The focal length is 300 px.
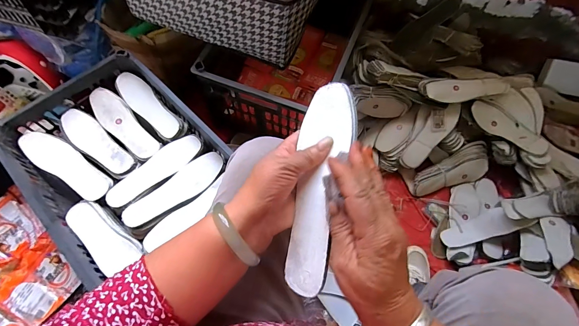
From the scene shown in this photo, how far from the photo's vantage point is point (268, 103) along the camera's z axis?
29.24 inches

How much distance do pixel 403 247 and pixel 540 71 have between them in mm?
1231

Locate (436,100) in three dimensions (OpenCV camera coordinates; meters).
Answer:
(0.400, -0.169, 0.818)

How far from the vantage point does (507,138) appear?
860 millimetres

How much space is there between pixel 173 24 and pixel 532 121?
3.270 ft

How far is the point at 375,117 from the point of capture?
899mm

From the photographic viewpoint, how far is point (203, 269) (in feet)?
0.917

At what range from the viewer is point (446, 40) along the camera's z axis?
932 millimetres

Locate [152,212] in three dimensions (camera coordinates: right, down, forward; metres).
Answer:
(-0.278, 0.100, 0.611)

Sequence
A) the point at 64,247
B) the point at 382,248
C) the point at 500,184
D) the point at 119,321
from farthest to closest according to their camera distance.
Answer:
the point at 500,184 → the point at 64,247 → the point at 119,321 → the point at 382,248

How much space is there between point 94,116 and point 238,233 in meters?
0.624

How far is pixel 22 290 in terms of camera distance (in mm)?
709

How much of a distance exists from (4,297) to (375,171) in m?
0.906

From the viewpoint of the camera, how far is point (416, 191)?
2.845ft

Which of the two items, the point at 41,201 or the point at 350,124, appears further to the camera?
the point at 41,201

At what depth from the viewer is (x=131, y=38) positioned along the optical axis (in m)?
0.769

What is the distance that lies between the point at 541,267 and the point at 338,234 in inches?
26.87

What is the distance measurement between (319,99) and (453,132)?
67.8 cm

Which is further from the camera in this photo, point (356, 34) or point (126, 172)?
point (356, 34)

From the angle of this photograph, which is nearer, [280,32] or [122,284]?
[122,284]

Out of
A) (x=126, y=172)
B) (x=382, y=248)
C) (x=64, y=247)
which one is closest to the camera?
(x=382, y=248)

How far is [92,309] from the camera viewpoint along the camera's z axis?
268 mm

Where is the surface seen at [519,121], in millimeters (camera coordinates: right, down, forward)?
(657, -119, 858)
